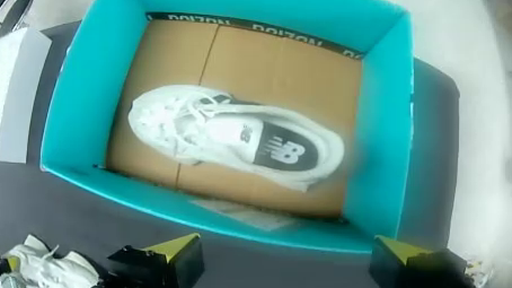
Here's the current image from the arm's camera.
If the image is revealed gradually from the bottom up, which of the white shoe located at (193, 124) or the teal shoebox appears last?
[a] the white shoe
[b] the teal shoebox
[b]
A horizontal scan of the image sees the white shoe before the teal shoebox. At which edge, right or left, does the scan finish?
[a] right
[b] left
[a]
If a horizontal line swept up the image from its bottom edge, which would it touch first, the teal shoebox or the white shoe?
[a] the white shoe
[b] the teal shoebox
[a]
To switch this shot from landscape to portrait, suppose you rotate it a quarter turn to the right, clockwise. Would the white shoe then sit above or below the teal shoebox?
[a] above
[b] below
[a]
